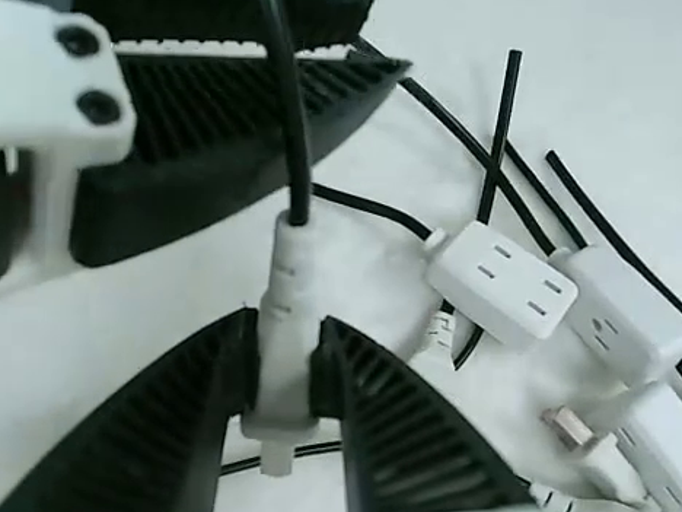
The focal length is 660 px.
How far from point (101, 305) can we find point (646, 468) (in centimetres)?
20.0

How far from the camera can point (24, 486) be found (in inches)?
3.33

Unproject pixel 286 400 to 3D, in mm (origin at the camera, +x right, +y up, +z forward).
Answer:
(-11, -28, 127)

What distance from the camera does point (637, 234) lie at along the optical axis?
299mm

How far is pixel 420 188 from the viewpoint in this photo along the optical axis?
0.979 ft

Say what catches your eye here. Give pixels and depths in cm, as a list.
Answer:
- white rectangular outlet socket (502, 283): 24.8 cm
- white two-prong plug (290, 267): 11.8 cm

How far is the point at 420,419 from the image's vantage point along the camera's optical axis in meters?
0.103

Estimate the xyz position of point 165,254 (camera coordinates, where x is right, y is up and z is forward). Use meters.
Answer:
(-0.072, 0.001, 0.267)

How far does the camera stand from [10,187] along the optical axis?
7.8 cm

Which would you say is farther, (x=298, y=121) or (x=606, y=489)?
(x=606, y=489)

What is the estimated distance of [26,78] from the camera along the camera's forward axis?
74 mm

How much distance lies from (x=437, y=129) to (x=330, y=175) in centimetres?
6.0

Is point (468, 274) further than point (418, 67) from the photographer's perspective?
No

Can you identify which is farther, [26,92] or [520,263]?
[520,263]

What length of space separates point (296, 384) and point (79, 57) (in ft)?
0.234

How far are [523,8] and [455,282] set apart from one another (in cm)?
19.3

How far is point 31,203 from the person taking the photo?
0.274 ft

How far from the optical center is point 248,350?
0.404 ft
